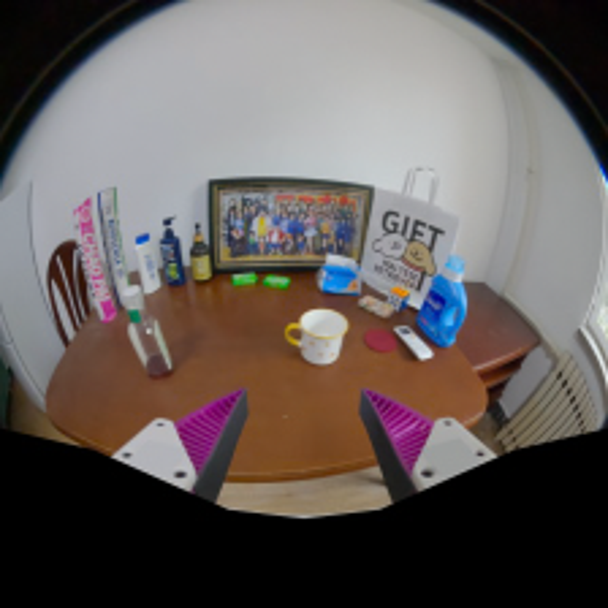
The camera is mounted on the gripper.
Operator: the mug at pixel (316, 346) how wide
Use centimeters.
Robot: 12.0 cm
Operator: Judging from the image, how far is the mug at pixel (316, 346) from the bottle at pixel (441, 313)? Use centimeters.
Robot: 35.6 cm
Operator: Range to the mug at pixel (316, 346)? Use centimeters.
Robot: 48.7 cm
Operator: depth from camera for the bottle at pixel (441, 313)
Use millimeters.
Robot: 564 mm
